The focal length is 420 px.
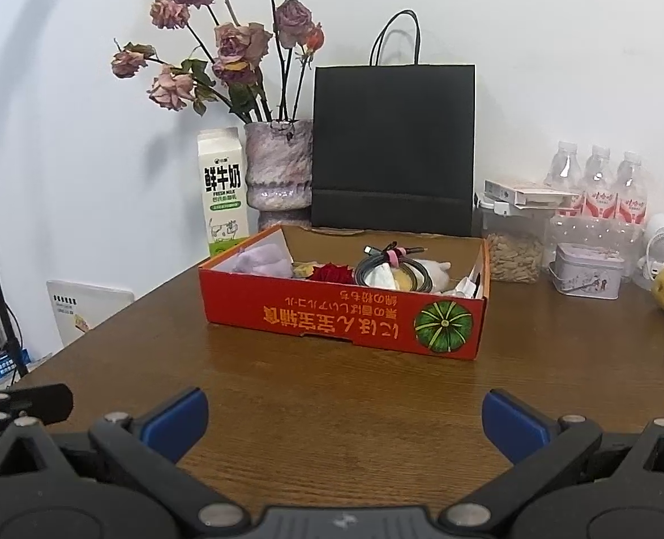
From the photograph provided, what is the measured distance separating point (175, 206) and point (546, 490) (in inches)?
36.66

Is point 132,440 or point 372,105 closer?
point 132,440

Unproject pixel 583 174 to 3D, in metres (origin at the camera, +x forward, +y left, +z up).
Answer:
(0.608, -0.423, 0.167)

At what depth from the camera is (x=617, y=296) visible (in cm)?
53.3

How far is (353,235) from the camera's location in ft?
2.10

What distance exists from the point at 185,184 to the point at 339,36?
0.45 meters

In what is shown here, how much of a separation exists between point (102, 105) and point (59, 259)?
501mm

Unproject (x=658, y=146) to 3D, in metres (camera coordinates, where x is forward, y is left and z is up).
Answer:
(0.543, -0.560, 0.225)

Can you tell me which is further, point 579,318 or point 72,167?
point 72,167

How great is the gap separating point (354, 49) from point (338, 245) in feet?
1.15

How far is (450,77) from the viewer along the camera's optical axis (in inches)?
20.99

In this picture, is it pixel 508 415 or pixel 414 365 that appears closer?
pixel 508 415

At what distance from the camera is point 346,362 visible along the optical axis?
0.41 metres

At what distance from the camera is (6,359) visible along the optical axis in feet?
3.87

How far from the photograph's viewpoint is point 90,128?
897 mm

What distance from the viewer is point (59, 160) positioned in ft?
3.16

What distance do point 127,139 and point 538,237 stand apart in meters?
0.88

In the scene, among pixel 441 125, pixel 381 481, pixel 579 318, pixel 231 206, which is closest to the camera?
pixel 381 481

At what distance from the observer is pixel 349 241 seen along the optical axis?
645 millimetres

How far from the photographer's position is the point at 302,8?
1.662 feet

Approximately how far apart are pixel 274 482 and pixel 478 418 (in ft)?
0.57

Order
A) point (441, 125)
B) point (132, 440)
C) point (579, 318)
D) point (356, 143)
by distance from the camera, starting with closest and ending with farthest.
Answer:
point (132, 440), point (579, 318), point (441, 125), point (356, 143)

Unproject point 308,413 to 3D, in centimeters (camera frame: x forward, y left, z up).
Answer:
(33.9, 2.0, -12.1)
